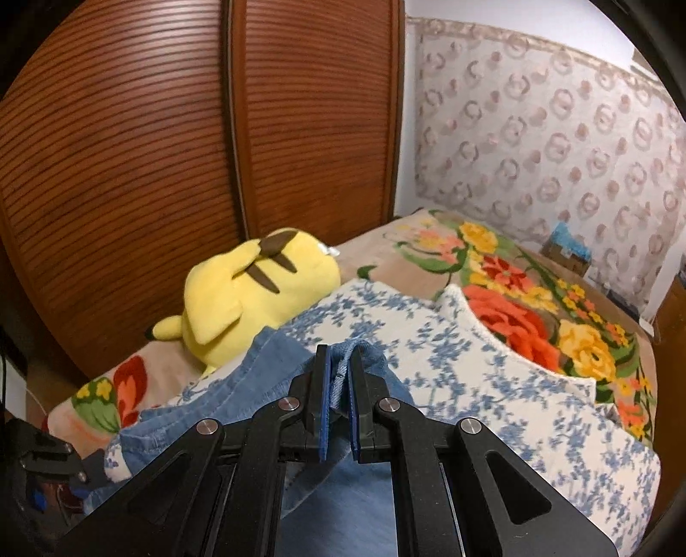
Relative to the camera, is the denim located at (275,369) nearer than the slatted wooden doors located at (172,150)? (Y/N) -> Y
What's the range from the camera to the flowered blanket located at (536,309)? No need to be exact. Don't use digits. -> Twenty-nine inches
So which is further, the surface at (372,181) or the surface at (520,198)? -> The surface at (520,198)
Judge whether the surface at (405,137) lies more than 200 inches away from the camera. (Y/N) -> N
